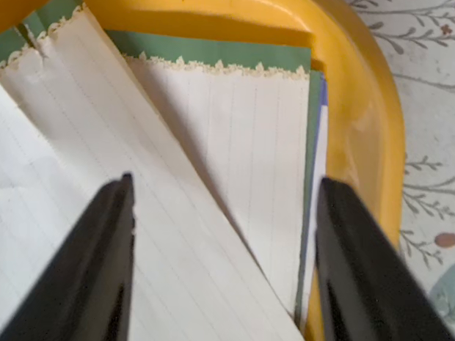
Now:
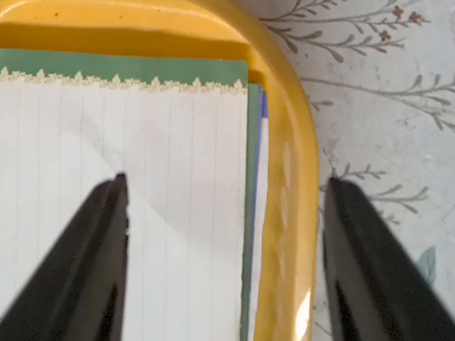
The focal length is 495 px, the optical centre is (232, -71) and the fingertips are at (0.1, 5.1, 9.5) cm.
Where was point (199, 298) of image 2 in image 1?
[255, 276]
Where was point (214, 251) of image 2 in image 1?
[273, 230]
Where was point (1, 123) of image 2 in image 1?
[65, 99]
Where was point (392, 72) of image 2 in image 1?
[452, 66]
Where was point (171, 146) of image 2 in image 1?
[233, 127]
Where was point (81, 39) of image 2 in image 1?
[144, 20]
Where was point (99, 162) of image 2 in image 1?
[160, 140]
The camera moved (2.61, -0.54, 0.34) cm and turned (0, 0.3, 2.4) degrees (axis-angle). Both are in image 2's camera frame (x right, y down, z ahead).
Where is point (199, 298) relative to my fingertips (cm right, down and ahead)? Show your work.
In image 1: (255, 276)
Lens distortion: small
Corrected for the turn = (255, 276) rotated by (0, -0.3, -2.4) degrees = (267, 275)
Disparity in x = 267 - 199 = 68 px
Pixels from centre = 267 - 232 = 35 px
Depth = (focal length * move right - pixels from centre * move ahead) / disparity = (495 * 2.61 - 35 * 0.34) / 68 = (1291.95 - 11.9) / 68 = 1280.05 / 68 = 18.8 cm
Right of the camera ~ -1.3 cm
Down from the camera ~ 13.1 cm
From the fingertips = (right, down, depth) - fingertips = (-1.3, 13.1, 18.8) - (0.1, 5.1, 9.5) = (-1.4, 8.0, 9.3) cm
Between the fingers? no
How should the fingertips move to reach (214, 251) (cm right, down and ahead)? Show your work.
In image 1: (273, 230)
Lens distortion: small
Corrected for the turn = (273, 230) rotated by (0, -0.3, -2.4) degrees = (283, 228)
Disparity in x = 283 - 214 = 69 px
Pixels from centre = 283 - 232 = 51 px
Depth = (focal length * move right - pixels from centre * move ahead) / disparity = (495 * 2.61 - 51 * 0.34) / 69 = (1291.95 - 17.34) / 69 = 1274.61 / 69 = 18.5 cm
Right of the camera ~ -0.7 cm
Down from the camera ~ 11.3 cm
From the fingertips = (right, down, depth) - fingertips = (-0.7, 11.3, 18.5) - (0.1, 5.1, 9.5) = (-0.8, 6.2, 9.0) cm
Between the fingers? no
